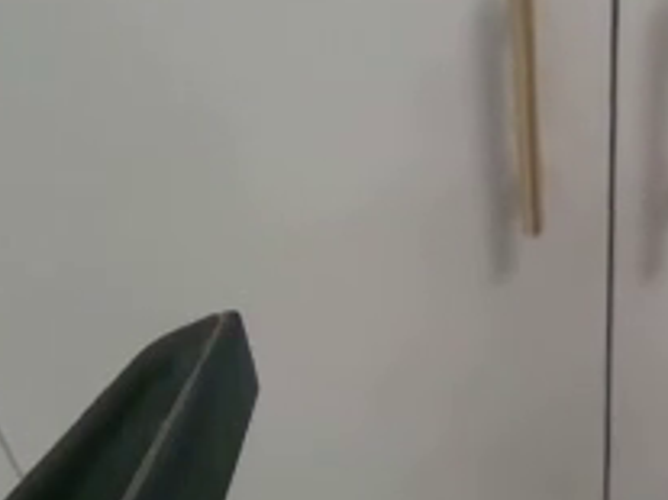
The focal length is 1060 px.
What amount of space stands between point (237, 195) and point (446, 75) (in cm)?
11.6

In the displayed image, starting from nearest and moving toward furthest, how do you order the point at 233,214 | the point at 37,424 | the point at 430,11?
the point at 430,11 → the point at 233,214 → the point at 37,424

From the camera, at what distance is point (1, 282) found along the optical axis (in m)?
0.57

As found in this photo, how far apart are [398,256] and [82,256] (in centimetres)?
15.3

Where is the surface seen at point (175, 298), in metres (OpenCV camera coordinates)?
(-0.075, 0.026, 0.550)

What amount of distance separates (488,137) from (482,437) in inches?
7.35

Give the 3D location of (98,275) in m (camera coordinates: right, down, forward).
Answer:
(-0.111, 0.015, 0.552)

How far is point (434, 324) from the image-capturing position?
1.730ft

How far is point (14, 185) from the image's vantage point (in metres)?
0.53

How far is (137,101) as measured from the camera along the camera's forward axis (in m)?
0.49

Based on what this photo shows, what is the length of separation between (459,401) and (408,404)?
1.11 inches

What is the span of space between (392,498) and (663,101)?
11.64 inches

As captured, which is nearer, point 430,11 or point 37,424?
point 430,11

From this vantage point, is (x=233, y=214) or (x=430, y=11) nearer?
(x=430, y=11)

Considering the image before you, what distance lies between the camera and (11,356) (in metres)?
0.60

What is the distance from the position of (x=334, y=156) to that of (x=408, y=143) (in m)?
0.03

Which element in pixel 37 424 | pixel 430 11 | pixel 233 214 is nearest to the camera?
pixel 430 11

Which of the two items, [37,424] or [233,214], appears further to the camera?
[37,424]

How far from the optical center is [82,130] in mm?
502

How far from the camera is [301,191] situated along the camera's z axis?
1.628ft

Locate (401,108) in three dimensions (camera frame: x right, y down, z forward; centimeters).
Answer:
(3.0, -5.9, 46.0)

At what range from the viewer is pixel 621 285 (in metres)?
0.49

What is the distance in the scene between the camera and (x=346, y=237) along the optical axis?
505mm
